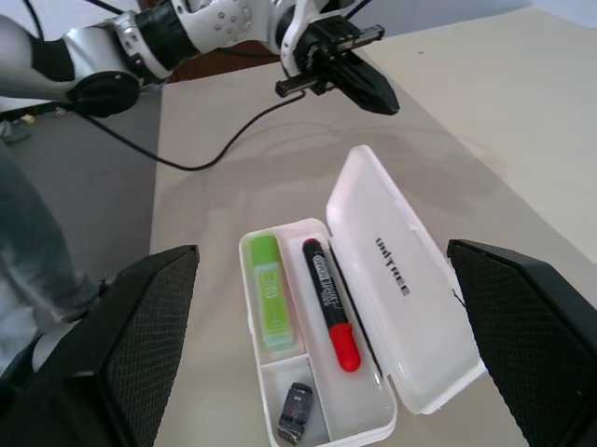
Has pixel 409,287 got more than 40 centimetres of space between it and the camera?
A: No B: Yes
A: No
Looking at this photo, what's the depth of pixel 415,314?
A: 25 centimetres B: 52 centimetres C: 36 centimetres
A: 25 centimetres
Any idea how far pixel 409,287 is from pixel 415,314? A rough figure will do.
2 centimetres.
Work out which of pixel 259,167 and pixel 314,349 is closer to the camera.
A: pixel 314,349 B: pixel 259,167
A: pixel 314,349
